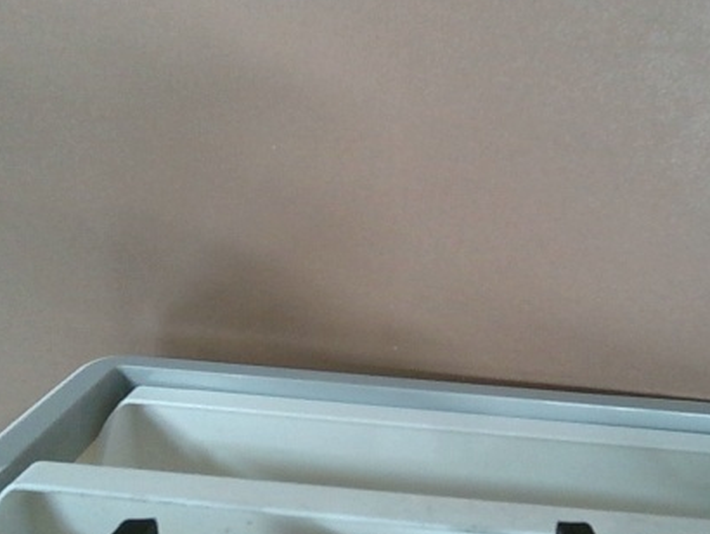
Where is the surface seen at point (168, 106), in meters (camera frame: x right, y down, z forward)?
(-0.065, -0.056, 0.243)

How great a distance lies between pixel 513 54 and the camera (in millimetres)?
220

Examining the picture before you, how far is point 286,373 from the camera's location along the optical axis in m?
0.250

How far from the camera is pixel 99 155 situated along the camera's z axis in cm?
25.2

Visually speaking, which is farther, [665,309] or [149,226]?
[149,226]

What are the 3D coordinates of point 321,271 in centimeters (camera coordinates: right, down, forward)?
(-1.2, 0.2, 25.1)

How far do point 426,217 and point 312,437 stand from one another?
0.291 feet

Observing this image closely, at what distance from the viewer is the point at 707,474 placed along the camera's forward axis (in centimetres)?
22.1

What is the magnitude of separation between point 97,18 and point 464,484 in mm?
206

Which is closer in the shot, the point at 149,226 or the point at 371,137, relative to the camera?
the point at 371,137

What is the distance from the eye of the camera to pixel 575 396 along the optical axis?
0.787ft

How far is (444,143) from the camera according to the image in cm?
23.2

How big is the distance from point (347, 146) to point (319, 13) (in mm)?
44

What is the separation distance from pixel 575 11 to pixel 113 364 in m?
0.202

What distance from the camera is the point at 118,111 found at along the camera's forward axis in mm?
247

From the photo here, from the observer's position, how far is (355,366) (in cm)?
25.9

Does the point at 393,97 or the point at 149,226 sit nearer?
the point at 393,97

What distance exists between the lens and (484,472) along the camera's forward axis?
0.763 ft

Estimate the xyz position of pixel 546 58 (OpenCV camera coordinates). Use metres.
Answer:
(0.063, -0.068, 0.219)

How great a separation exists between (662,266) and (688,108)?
0.177ft

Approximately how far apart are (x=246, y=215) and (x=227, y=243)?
1.3 centimetres
